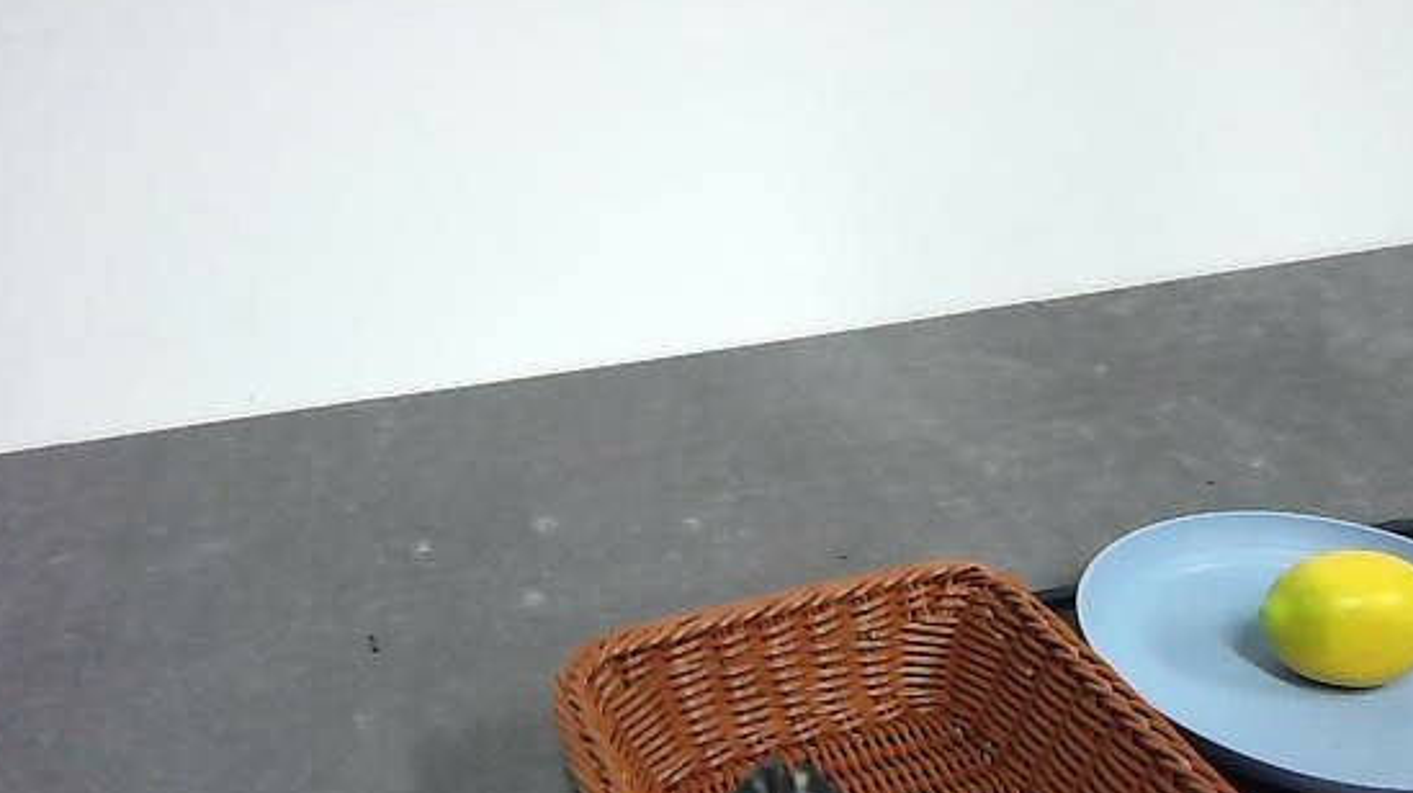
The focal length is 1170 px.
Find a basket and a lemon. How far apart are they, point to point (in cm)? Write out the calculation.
Basket: at (932, 719), depth ≈ 49.1 cm
Lemon: at (1352, 616), depth ≈ 48.1 cm
Gap across the image ≈ 17.6 cm
Depth gap = 49.1 - 48.1 = 1.0 cm
Distance = sqrt(gap across the image^2 + depth gap^2) = sqrt(17.6^2 + 1.0^2) = 17.6 cm
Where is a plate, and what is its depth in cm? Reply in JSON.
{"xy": [1177, 621], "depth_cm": 55.2}
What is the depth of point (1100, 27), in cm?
81.5
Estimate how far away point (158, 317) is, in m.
0.714
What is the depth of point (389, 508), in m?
0.662
